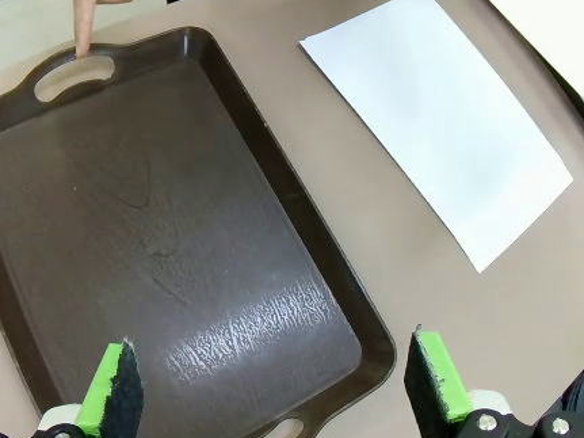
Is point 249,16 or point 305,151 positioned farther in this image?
point 249,16

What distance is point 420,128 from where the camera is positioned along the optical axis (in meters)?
0.519

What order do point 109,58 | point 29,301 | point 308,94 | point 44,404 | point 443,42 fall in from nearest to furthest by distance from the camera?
point 44,404 → point 29,301 → point 109,58 → point 308,94 → point 443,42

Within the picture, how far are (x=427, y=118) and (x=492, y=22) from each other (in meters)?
0.228

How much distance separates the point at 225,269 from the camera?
0.419 metres

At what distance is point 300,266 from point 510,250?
240mm

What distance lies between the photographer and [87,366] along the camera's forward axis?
1.200 ft

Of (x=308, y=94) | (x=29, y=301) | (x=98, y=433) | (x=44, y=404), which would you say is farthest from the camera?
(x=308, y=94)

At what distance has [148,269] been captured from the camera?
1.322 feet

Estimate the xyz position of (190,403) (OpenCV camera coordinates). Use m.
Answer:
(-0.081, 0.152, 0.377)

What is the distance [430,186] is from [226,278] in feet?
0.764

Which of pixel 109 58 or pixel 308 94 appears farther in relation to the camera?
pixel 308 94

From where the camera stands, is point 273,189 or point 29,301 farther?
point 273,189

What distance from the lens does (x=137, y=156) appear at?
0.431m

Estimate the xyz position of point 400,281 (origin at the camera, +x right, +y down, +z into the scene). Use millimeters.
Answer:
(104, 60, 457)

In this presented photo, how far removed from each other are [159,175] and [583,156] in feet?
1.758

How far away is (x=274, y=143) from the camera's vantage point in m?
0.440

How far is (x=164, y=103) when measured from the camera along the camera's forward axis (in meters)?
0.453

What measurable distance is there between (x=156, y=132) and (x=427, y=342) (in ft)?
1.235

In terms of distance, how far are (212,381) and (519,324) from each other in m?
0.321

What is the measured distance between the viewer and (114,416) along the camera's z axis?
0.105 m

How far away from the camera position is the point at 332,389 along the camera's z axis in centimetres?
40.5

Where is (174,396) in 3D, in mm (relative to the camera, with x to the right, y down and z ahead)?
(-95, 147, 376)
